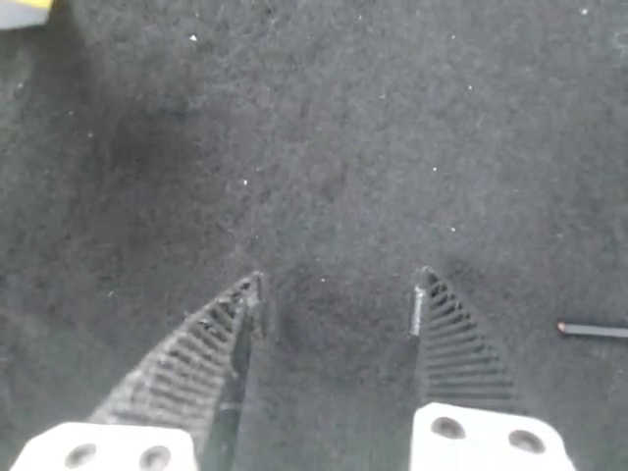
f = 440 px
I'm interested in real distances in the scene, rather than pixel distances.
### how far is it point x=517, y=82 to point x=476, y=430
10.6 centimeters

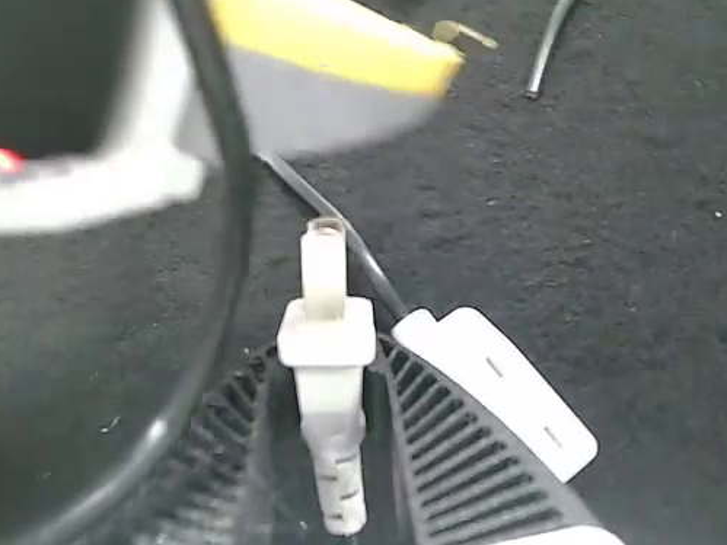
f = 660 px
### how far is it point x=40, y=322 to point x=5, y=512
4.9 centimeters

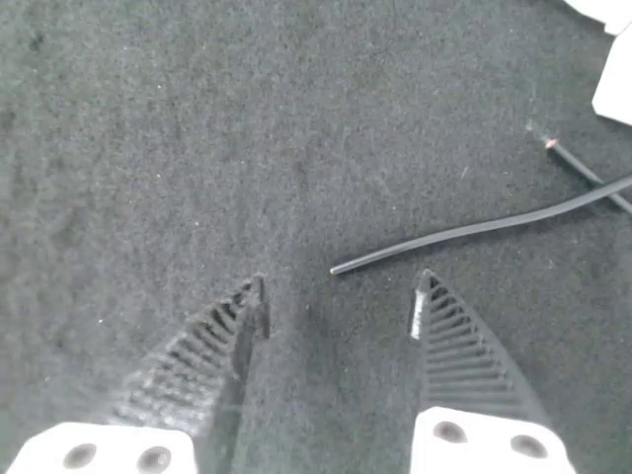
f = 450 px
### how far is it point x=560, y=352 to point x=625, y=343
1.9 centimeters

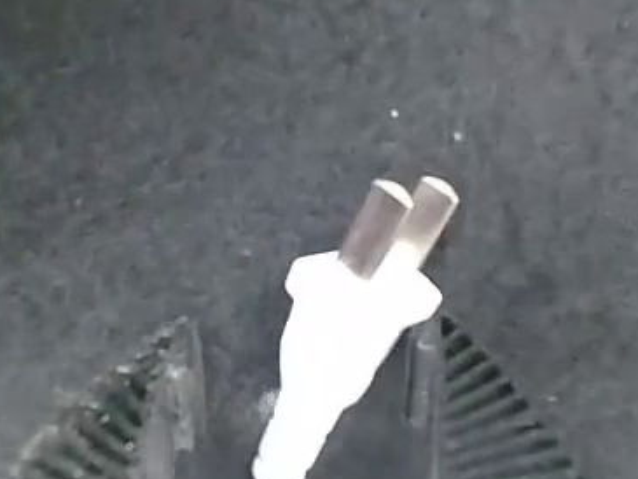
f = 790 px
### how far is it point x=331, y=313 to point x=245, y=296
1.3 centimeters

